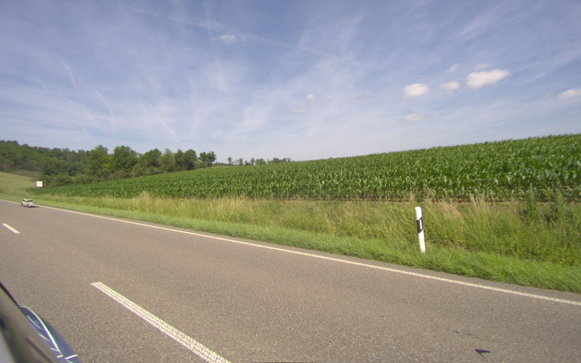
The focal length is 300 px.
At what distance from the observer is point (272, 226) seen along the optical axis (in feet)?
33.0

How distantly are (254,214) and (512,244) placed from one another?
750 cm

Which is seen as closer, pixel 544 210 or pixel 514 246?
pixel 514 246

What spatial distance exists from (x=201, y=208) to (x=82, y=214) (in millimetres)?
8079

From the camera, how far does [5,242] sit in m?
8.35

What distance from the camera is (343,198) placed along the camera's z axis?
1192 cm

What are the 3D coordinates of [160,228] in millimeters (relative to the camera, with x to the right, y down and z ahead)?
(-4469, 1670, 10781)

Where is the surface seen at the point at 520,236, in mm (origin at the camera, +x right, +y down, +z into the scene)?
(4983, 1151, 6401)

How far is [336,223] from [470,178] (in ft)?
15.0

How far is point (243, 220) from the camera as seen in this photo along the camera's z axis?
36.7 ft

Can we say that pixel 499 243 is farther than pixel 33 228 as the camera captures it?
No

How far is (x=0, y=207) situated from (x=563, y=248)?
93.5 ft

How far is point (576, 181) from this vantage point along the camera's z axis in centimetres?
797

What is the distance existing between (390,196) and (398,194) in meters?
0.46

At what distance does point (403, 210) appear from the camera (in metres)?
9.02

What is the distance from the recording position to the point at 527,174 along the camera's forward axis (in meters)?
9.78

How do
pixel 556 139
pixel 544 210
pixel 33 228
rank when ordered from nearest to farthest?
pixel 544 210 → pixel 33 228 → pixel 556 139

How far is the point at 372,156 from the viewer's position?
104ft

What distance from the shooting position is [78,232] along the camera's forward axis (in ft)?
33.3

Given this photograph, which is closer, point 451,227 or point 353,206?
point 451,227

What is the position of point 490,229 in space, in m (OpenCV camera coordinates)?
(4.69, 1.09, 6.92)

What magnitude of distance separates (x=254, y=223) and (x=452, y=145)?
23.3 metres

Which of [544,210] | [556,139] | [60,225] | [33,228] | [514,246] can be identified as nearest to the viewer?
[514,246]
